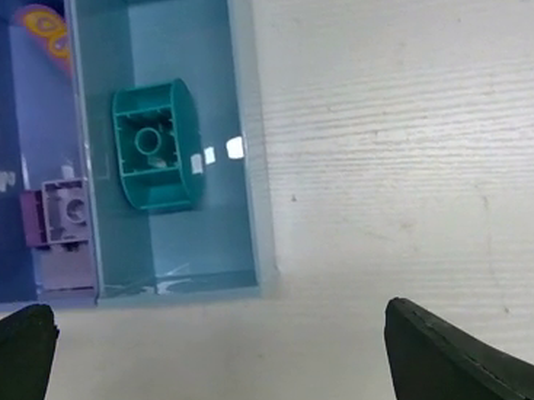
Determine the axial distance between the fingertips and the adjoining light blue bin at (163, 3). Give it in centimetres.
22.8
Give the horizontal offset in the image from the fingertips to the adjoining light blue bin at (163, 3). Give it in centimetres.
3.6 to the left
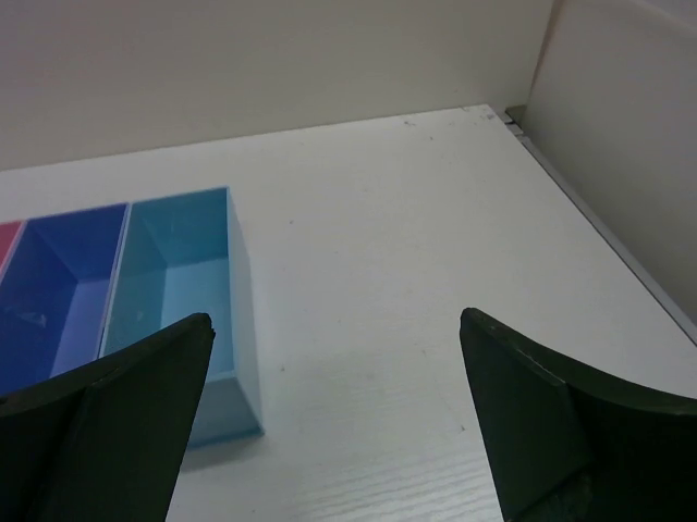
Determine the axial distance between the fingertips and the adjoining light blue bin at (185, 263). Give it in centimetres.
15.6
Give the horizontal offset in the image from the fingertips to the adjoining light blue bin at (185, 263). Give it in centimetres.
13.5 to the left
